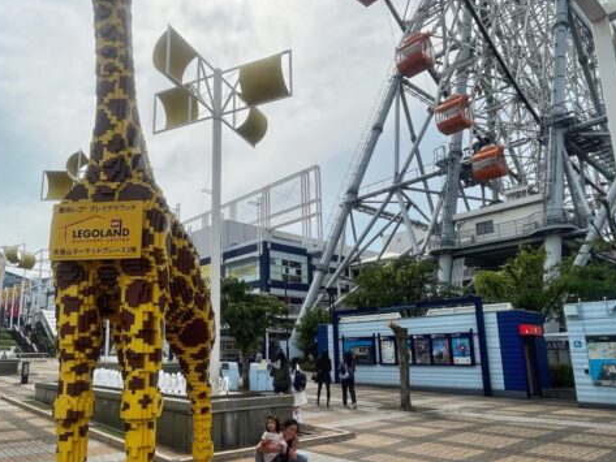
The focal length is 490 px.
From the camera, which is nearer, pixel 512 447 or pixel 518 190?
pixel 512 447

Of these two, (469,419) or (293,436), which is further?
(469,419)

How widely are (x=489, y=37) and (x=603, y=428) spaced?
28.7 meters

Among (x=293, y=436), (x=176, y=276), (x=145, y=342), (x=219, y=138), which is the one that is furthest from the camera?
(x=219, y=138)

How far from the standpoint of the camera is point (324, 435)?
10.2 m

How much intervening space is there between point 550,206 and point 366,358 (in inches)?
685

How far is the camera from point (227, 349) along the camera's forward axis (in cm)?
4500

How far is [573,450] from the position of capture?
375 inches

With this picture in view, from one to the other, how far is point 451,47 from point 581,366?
29.8 metres

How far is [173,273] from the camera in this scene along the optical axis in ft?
18.0

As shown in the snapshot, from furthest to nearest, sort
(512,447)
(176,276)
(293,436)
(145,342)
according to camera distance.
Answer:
1. (512,447)
2. (293,436)
3. (176,276)
4. (145,342)

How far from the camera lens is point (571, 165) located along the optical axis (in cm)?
3720

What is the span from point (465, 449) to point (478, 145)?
131 feet

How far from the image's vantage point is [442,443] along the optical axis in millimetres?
10106

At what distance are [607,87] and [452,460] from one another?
6258 millimetres

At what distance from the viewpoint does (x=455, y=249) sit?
38298mm

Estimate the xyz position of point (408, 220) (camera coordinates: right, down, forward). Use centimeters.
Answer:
(739, -65, 3823)

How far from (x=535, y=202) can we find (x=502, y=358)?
69.0 feet

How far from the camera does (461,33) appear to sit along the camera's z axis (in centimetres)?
4099

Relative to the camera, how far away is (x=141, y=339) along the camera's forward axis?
4275 millimetres

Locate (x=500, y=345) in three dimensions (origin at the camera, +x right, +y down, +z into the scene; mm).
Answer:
(7333, 4514, 19536)

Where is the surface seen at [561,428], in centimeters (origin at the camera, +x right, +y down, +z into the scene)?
(598, 477, 1208)

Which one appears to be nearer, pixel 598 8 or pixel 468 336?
pixel 598 8
